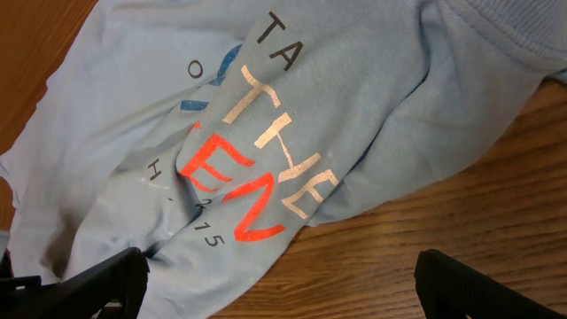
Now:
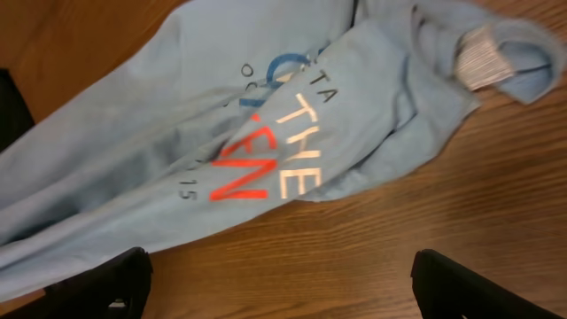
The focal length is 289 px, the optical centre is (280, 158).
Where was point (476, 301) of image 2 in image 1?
on the gripper
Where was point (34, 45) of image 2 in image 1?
out of view
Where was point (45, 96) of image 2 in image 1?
out of view
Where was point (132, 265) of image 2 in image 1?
on the gripper
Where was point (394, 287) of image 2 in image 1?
out of view
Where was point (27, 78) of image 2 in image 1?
out of view
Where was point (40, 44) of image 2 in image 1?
out of view
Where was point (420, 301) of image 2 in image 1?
on the gripper
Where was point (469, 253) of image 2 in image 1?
out of view
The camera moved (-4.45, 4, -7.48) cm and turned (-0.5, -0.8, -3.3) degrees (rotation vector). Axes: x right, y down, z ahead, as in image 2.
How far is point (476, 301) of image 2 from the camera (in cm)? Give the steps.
In image 1: it moves with the camera, so can't triangulate
Depth ≈ 6.5 cm
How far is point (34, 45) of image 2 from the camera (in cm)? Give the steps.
In image 1: out of view, so can't triangulate
Depth ≈ 54.5 cm
